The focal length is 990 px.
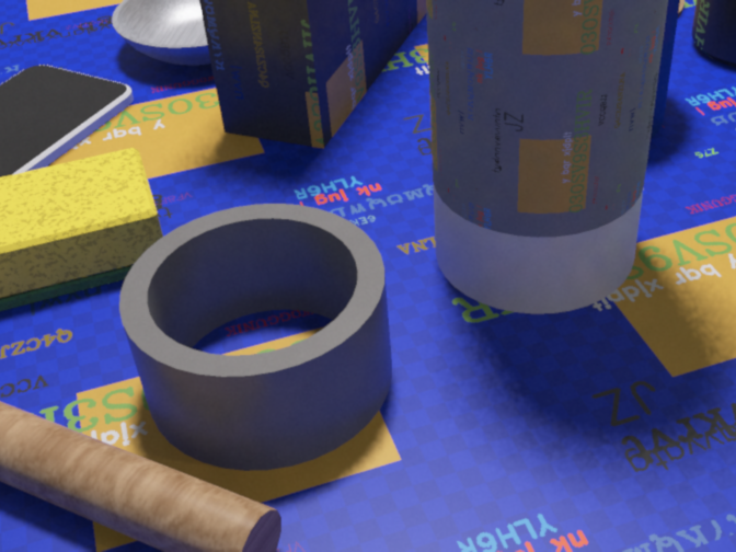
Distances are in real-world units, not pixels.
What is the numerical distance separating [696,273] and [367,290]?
0.510ft

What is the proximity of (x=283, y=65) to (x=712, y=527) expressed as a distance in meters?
0.294

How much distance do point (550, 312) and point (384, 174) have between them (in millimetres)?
127

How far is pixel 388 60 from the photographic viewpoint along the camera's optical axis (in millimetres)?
578

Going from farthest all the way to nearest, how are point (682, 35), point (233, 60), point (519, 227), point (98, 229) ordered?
1. point (682, 35)
2. point (233, 60)
3. point (98, 229)
4. point (519, 227)

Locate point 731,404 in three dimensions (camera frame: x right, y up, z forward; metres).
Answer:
(0.134, -0.048, 0.362)

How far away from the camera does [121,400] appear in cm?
38.8

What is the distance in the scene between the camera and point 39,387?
1.301 feet

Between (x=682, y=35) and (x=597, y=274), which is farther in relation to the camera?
(x=682, y=35)

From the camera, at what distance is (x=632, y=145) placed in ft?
1.210

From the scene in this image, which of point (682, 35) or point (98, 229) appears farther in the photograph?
point (682, 35)

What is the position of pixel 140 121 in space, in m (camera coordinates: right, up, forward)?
(-0.124, 0.085, 0.549)

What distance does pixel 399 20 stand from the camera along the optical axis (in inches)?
22.94

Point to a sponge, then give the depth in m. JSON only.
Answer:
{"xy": [46, 231], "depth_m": 0.422}

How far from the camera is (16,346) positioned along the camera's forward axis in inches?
16.37

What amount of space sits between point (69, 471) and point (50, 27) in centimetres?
40.0

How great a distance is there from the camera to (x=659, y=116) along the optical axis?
49.9cm

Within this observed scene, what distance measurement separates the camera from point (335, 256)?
387mm
